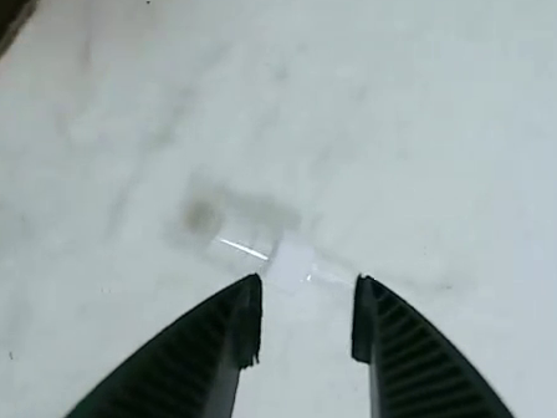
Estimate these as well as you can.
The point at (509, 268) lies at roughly 27 cm from the camera.
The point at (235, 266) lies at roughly 22 cm from the camera.
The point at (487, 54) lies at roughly 24 cm from the camera.
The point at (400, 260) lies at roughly 25 cm from the camera.
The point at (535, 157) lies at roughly 26 cm from the camera.
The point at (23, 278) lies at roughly 19 cm from the camera.
